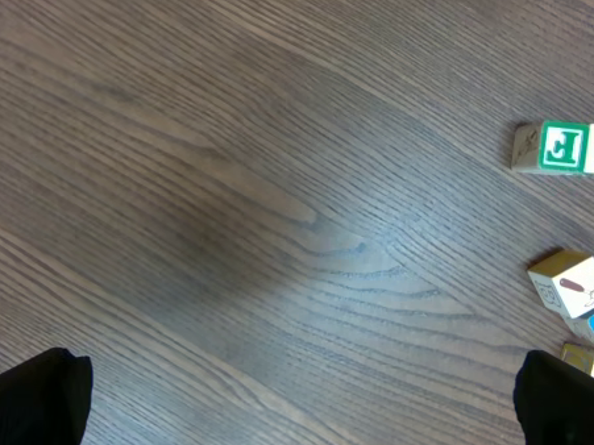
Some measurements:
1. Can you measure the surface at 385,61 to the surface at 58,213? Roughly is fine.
10 inches
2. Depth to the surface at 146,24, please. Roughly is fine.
11 inches
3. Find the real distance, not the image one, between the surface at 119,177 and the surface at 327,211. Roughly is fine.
6 inches
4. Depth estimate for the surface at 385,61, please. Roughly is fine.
12 inches
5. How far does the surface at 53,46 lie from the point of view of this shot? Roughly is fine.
11 inches
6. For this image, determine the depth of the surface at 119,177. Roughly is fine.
11 inches
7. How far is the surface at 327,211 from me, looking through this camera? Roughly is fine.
12 inches
